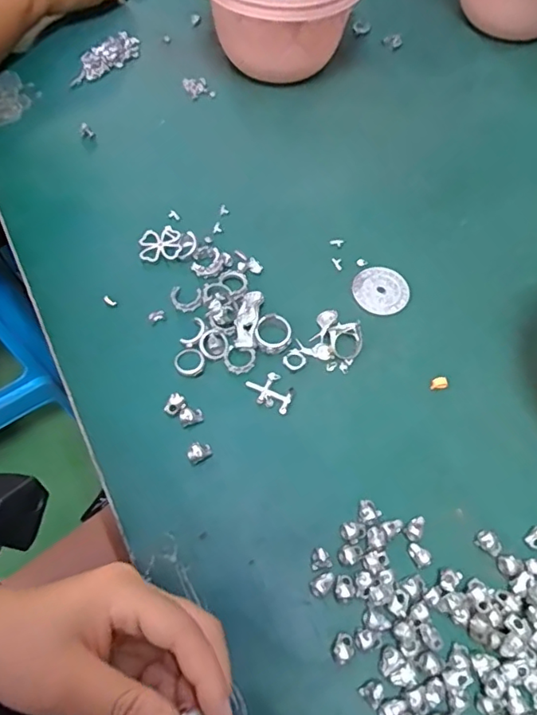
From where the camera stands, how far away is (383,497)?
0.343 m

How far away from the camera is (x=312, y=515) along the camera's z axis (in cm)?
33.7

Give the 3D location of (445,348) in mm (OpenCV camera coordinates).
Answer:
(130, -7, 398)

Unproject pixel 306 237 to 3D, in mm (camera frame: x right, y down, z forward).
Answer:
(30, -96, 436)

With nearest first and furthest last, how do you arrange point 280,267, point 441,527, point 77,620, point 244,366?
point 77,620 → point 441,527 → point 244,366 → point 280,267

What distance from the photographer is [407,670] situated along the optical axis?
293mm

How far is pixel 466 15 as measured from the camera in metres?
0.561

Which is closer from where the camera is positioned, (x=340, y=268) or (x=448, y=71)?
(x=340, y=268)

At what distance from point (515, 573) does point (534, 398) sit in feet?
0.398

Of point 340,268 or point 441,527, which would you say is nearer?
point 441,527

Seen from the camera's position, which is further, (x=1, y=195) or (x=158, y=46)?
(x=158, y=46)

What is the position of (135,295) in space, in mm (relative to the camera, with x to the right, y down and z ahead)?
(-100, -46, 407)

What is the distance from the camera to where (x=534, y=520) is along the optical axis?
1.107ft

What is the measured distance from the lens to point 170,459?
353 mm

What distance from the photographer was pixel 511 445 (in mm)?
360

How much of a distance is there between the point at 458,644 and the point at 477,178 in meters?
0.371

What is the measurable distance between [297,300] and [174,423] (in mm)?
131

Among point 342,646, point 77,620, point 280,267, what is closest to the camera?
point 77,620

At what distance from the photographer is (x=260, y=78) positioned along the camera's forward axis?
20.69 inches

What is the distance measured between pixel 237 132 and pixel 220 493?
327mm

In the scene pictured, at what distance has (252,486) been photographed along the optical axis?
1.133ft

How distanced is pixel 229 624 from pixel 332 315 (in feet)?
0.713
